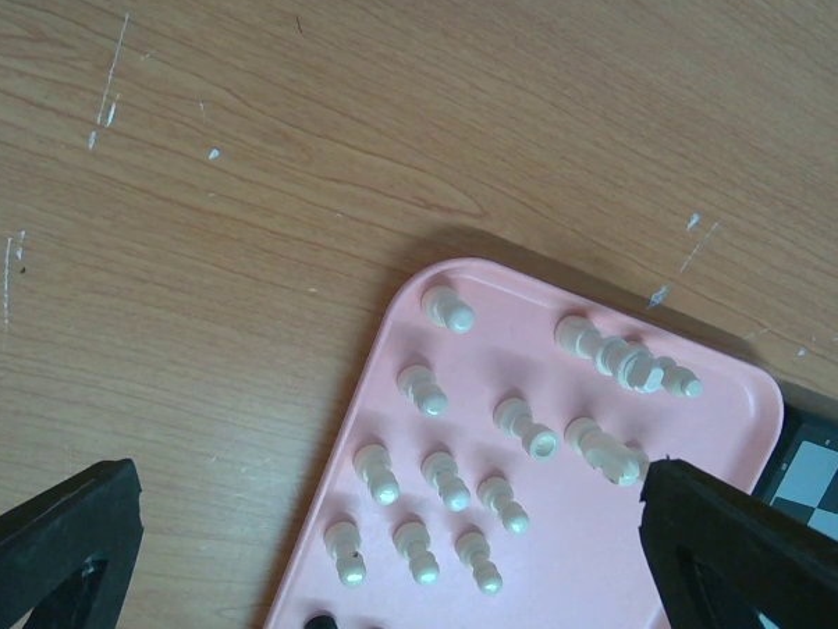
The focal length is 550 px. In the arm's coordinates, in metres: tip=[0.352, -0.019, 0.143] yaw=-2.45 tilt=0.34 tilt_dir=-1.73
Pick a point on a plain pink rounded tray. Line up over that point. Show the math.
Plain pink rounded tray: pixel (602, 561)
Going straight down, the gripper lands at: (307, 318)
Offset right in the image ~ 0.148 m
Offset up in the image ~ -0.141 m
Image right, in the arm's axes = (cos(yaw), sin(yaw)) = (cos(-2.45), sin(-2.45)) = (-0.770, -0.638)
Image up, in the arm's axes = (-sin(yaw), cos(yaw)) = (0.638, -0.770)
Move = offset right * image right + offset up * image up = 0.148 * (-0.770, -0.638) + (-0.141) * (0.638, -0.770) = (-0.204, 0.014) m
Target = tip + move = (0.352, -0.019) + (-0.204, 0.014) = (0.148, -0.005) m
Length of the move = sqrt((-0.204)**2 + 0.014**2) = 0.204 m
Already lined up (within 0.02 m)? 0.204 >= 0.02, so no
